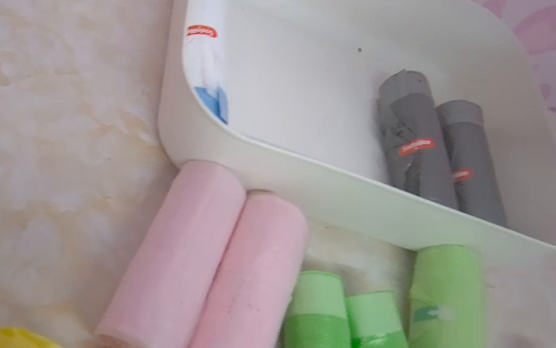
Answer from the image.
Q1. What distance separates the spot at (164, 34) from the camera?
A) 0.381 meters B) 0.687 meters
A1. A) 0.381 meters

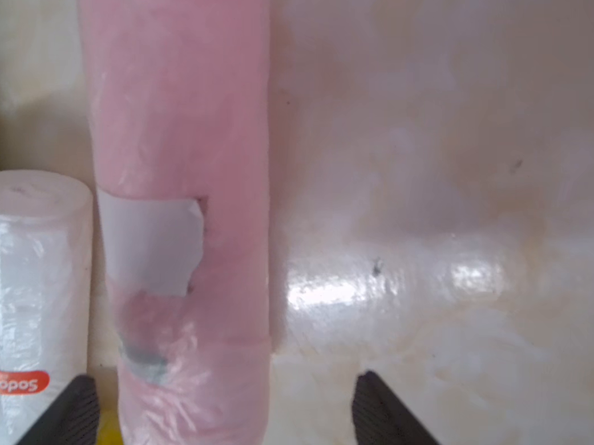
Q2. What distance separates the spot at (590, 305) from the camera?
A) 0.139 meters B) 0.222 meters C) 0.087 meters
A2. A) 0.139 meters

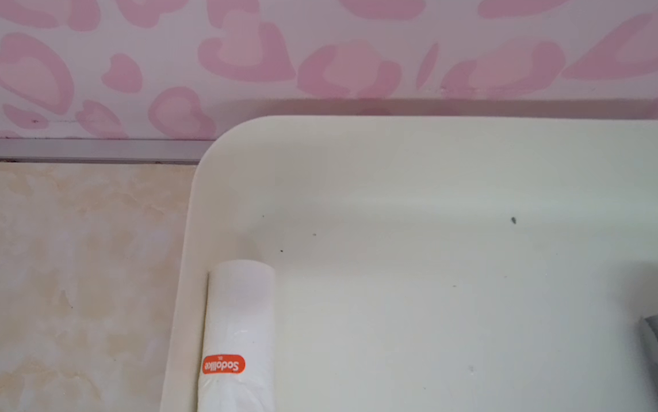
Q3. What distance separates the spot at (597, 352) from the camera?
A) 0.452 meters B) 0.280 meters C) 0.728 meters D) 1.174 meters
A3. B) 0.280 meters

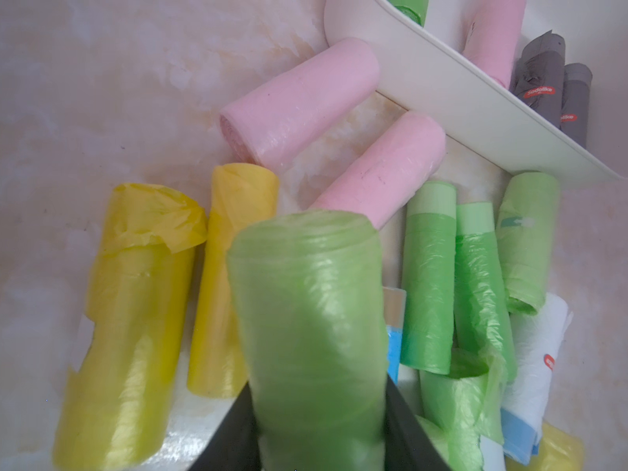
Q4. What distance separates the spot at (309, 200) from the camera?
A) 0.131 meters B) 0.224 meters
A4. B) 0.224 meters

